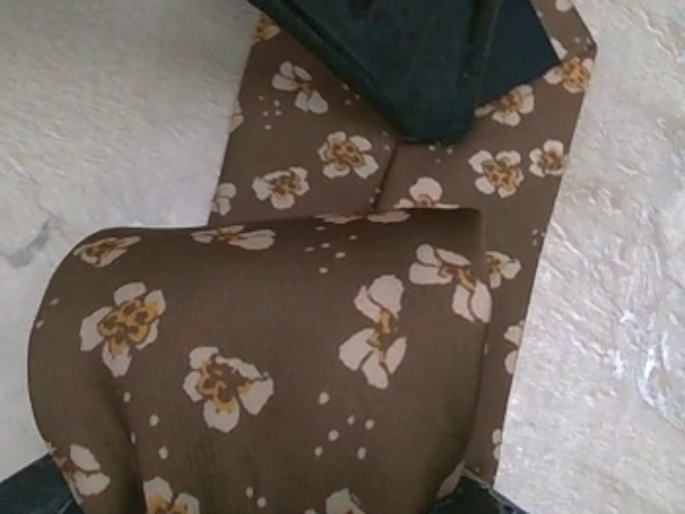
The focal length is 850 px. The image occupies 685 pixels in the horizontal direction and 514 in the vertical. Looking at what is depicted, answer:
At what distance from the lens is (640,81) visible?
7.43 inches

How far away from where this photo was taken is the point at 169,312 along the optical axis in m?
0.097

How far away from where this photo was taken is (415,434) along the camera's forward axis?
94 mm

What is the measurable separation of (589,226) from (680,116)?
0.112ft

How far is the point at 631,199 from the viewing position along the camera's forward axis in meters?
0.183

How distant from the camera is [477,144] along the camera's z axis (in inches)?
6.83

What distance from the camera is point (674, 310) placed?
17.9 cm

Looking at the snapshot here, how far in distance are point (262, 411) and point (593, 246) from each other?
0.353 feet

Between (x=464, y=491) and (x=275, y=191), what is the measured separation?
0.080 m

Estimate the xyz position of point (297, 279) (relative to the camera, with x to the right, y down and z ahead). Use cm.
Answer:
(-0.5, 0.3, 9.9)

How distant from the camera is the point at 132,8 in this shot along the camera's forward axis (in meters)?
0.171

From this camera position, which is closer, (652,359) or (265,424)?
(265,424)

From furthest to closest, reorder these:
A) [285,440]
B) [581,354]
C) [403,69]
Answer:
[581,354] > [403,69] > [285,440]

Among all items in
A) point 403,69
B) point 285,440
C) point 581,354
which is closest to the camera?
point 285,440

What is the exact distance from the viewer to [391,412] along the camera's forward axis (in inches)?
3.69

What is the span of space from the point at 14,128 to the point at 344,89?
65 millimetres

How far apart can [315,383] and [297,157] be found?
0.080 m

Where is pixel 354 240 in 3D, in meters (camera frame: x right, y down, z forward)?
(0.001, -0.002, 0.103)

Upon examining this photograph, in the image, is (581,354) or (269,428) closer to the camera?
(269,428)

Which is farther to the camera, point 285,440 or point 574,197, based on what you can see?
point 574,197

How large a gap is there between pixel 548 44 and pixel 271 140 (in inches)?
2.47

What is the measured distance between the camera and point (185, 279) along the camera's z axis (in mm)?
99

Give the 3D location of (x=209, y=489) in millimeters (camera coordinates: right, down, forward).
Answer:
(-15, 25, 92)
